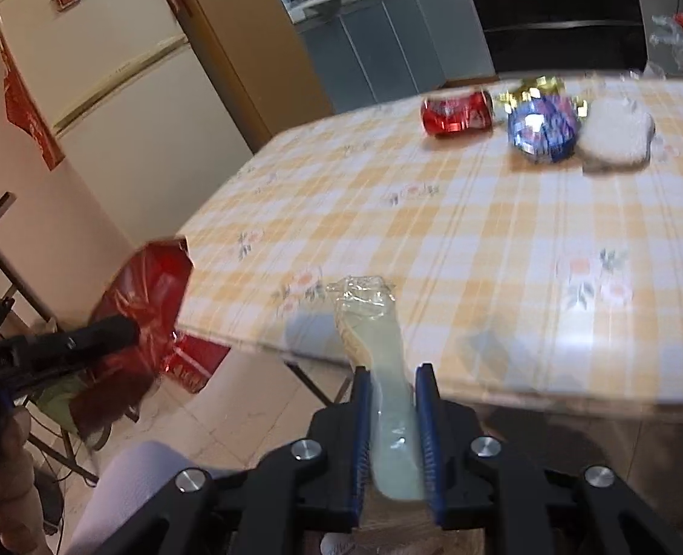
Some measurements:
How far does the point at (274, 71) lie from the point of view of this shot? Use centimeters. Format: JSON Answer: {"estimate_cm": 105.8}
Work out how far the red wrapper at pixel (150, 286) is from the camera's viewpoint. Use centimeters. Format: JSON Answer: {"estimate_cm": 19.5}
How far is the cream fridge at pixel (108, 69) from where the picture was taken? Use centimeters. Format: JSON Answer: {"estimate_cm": 72.6}
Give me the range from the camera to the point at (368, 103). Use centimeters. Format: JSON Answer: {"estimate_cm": 153.0}
